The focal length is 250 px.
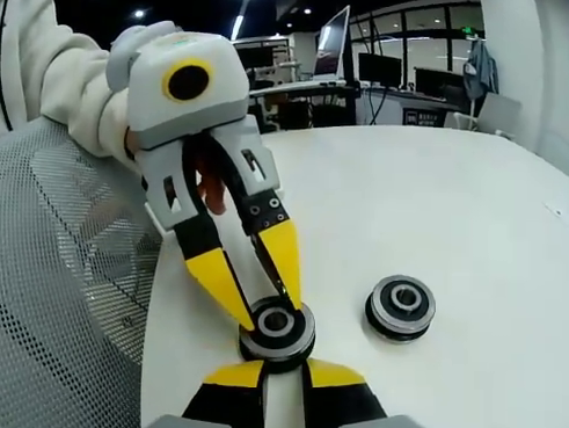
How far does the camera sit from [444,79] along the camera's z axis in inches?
88.82

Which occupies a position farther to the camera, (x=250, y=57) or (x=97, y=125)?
(x=250, y=57)

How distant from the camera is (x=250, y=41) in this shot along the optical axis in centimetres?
393.7

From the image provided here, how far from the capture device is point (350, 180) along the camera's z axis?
12.15 inches

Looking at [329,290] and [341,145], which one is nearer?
[329,290]

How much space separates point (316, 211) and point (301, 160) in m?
0.157

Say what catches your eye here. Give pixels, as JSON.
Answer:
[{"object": "black rubber ring", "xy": [401, 332]}]

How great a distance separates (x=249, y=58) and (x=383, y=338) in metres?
3.934

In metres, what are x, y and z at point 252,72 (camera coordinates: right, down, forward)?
(-0.467, -2.178, 3.280)

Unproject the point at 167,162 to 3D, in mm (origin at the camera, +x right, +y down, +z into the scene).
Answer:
(-72, -34, 139)

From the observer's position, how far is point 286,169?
13.92 inches

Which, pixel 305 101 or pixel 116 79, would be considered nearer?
pixel 116 79

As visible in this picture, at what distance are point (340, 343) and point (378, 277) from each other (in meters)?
0.062

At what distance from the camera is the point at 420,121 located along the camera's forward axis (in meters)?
1.853

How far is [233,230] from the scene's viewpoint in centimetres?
23.5

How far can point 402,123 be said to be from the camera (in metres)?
1.850

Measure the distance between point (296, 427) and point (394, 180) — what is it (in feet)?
0.989

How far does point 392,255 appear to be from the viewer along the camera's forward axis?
18.5cm
